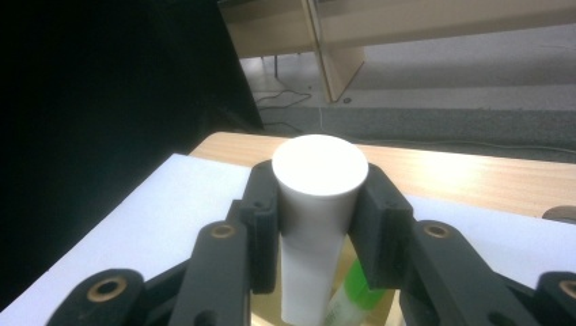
the white cylinder at (319, 166) / the spot at (553, 200) distance - 0.32 m
the spot at (439, 110)–the spot at (266, 224) distance - 1.62 m
more distant of the white cylinder at (319, 166) / the spot at (264, 59) - the spot at (264, 59)
camera-to-spot at (266, 224) distance - 0.07 m
the spot at (553, 200) distance from viewpoint - 0.29 m
the spot at (439, 110) camera range - 1.47 m
